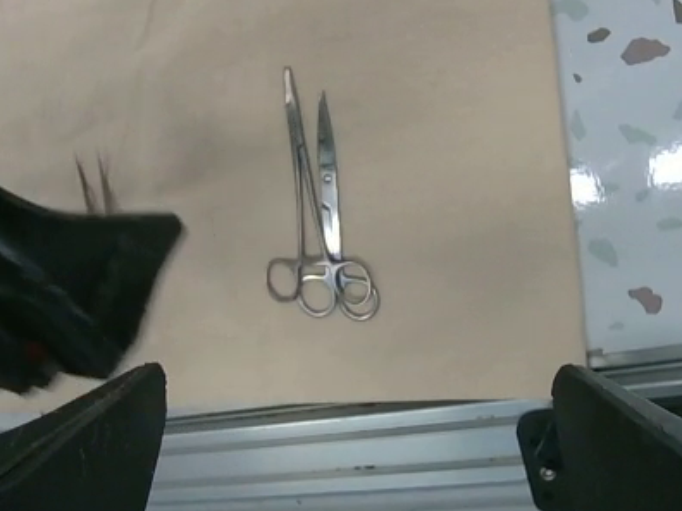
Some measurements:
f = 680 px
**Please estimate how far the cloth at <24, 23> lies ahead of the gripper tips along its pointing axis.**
Roughly 30.5 cm

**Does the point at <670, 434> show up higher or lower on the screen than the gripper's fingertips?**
Lower

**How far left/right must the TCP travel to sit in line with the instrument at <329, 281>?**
Left 2.0 cm

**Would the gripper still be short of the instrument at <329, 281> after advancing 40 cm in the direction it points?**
No

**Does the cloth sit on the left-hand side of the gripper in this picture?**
Yes

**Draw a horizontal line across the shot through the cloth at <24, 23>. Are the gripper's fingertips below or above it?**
Below

